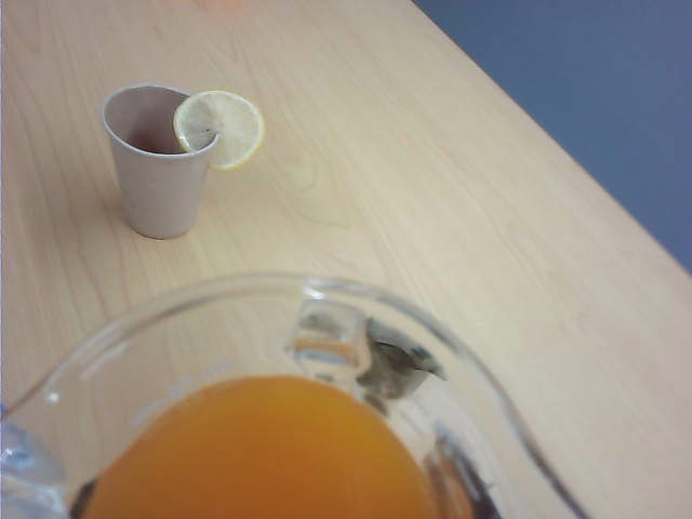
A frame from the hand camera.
**Question:** distance from camera to the spot at pixel (486, 399)? A rough figure will do.
**Answer:** About 15 in from the camera.

**Question:** Now find how far the spot at pixel (486, 399) is from the spot at pixel (551, 502). A rough figure will do.
**Answer:** The distance is about 3 in.

**Question:** camera to the spot at pixel (265, 43) distance pls
A rough figure will do.
**Answer:** 24 in, roughly.

**Question:** Hey, which is nearer the camera, the spot at pixel (515, 321) or the spot at pixel (584, 455)?
**Answer:** The spot at pixel (584, 455), I think.

**Question:** The spot at pixel (82, 302) from the spot at pixel (603, 143), distance? A rough figure will do.
**Answer:** I get 24 in.

